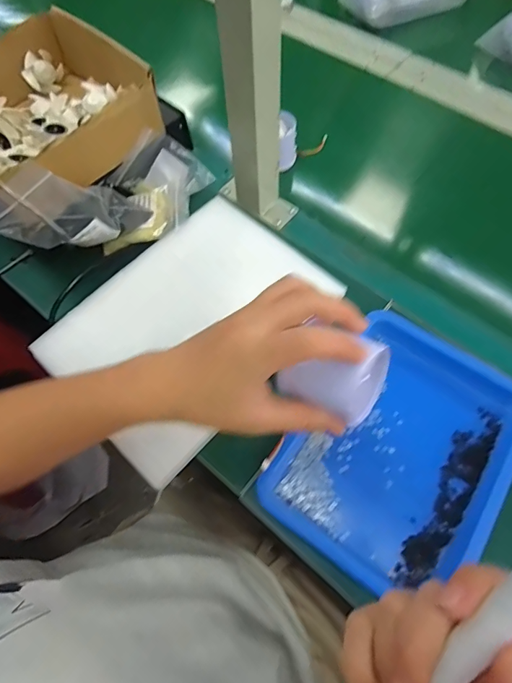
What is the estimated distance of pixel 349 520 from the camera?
0.354 m

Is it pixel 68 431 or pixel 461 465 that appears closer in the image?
pixel 68 431

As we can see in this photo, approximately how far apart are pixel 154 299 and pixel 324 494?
0.264 metres

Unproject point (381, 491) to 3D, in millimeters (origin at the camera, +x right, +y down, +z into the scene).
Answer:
(110, 131, 363)

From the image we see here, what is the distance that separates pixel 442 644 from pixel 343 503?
0.189 metres

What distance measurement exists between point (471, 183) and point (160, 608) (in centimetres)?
79.2

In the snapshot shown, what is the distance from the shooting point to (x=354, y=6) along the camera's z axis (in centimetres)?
65.2

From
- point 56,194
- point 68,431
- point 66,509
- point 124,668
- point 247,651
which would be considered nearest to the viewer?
point 124,668

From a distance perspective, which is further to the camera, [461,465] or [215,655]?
[461,465]

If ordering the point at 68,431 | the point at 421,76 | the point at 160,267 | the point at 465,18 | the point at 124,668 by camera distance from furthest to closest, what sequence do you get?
the point at 465,18
the point at 421,76
the point at 160,267
the point at 68,431
the point at 124,668

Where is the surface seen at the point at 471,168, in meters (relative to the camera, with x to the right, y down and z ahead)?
(0.392, -0.315, 0.720)

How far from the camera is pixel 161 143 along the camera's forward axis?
0.480 meters

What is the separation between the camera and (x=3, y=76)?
0.486 meters

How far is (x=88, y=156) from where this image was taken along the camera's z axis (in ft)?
1.390

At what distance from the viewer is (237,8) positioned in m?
0.303

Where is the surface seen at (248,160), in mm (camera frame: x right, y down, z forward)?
(-8, -195, 436)

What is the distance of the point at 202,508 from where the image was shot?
0.558 meters

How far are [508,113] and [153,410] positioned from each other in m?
0.688

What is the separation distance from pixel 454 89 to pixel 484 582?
2.267 ft

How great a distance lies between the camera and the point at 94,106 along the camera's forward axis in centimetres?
41.7

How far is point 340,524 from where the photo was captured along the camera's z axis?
0.353 meters

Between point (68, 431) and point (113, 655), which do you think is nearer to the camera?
point (113, 655)

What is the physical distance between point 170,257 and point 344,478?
0.943ft
